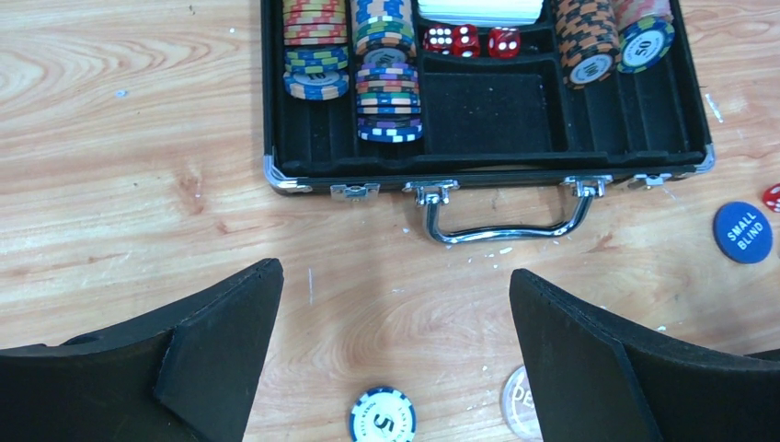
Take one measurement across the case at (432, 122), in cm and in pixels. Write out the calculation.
Real span ≈ 29.6 cm
Endpoints: (264, 122), (705, 122)
Span in pixels = 705 - 264 = 441 px
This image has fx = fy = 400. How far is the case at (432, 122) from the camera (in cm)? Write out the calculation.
Distance from the camera = focal length * real span / span in pixels = 400 * 29.6 / 441 = 26.8 cm
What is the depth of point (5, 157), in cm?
23.9
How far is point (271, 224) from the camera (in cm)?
25.4
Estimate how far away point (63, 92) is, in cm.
25.1
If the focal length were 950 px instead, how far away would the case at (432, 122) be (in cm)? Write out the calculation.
Distance from the camera = focal length * real span / span in pixels = 950 * 29.6 / 441 = 63.8 cm
